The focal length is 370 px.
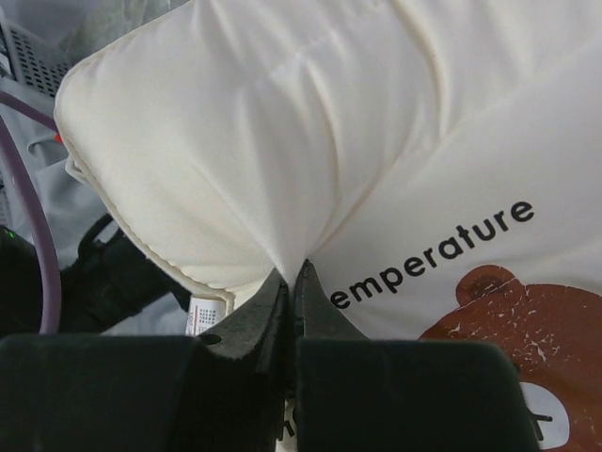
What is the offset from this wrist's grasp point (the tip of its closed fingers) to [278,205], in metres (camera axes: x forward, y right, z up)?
(-0.003, -0.006, 0.026)

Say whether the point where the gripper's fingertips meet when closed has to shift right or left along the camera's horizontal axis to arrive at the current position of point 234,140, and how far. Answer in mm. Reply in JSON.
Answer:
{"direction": "left", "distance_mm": 25}

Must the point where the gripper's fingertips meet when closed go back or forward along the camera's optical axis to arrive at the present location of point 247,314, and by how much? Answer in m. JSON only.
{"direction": "back", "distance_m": 0.059}

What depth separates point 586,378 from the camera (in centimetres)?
13.9

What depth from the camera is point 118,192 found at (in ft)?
0.580

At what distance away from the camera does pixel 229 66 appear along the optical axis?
157 mm

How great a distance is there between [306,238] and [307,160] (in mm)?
32

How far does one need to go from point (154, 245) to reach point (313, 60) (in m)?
0.111

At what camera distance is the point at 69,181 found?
0.481 meters

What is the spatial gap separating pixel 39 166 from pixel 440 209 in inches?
21.33

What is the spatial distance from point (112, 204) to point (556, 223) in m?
0.193

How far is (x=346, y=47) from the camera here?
0.476ft

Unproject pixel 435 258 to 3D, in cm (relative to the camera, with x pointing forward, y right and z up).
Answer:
(14.1, 4.8, -1.3)

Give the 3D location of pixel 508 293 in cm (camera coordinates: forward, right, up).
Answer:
(14.1, 7.7, -2.7)

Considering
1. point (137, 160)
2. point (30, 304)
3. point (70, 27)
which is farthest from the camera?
point (70, 27)

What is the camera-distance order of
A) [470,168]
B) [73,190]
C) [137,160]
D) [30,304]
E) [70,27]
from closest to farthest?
[470,168] < [137,160] < [30,304] < [73,190] < [70,27]

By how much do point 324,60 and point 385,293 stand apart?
96mm

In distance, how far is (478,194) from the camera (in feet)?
0.448

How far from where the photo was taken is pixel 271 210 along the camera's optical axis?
146 millimetres

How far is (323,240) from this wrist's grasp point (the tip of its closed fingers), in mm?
16

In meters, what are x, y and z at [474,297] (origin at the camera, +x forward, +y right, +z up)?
(0.143, 0.064, -0.028)

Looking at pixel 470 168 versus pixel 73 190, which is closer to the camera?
pixel 470 168

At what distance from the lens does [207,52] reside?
160 millimetres

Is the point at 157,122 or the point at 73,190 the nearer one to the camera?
the point at 157,122

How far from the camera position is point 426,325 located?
0.482 feet

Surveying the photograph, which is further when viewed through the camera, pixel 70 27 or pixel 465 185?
pixel 70 27

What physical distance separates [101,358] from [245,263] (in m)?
0.129
